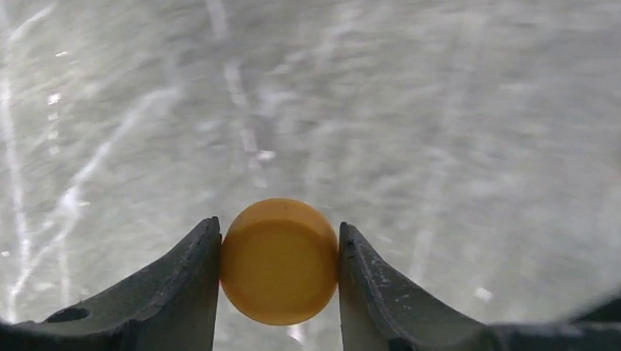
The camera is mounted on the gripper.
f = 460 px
Would you say point (x=0, y=114) lies more than 6 inches from where the camera is? (Y/N) Answer: Y.
Would you say point (x=241, y=82) lies more than 7.3 inches from where the camera is? (Y/N) Answer: Y.
Would you say point (x=111, y=87) lies more than 22 inches from where the camera is? (Y/N) Answer: N.
Would you say point (x=588, y=258) lies more than 10 inches from where the camera is? (Y/N) Answer: Y.
Would you say point (x=292, y=11) lies more than 20 inches from where the camera is? (Y/N) Answer: N.
Would you say point (x=552, y=131) lies more than 30 inches from where the camera is? (Y/N) Answer: N.
Would you say point (x=599, y=44) lies more than 10 inches from where the camera is? (Y/N) Answer: Y.
